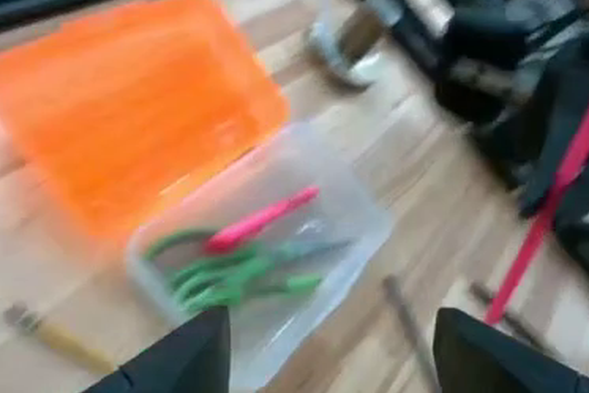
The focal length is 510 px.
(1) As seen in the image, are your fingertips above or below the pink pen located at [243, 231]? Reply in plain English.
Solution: In the image, the fingertips are below the pink pen located at [243, 231].
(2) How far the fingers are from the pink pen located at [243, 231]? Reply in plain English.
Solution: 0.288 metres, roughly.
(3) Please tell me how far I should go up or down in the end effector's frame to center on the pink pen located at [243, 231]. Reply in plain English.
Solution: Shift 0.067 metres down.
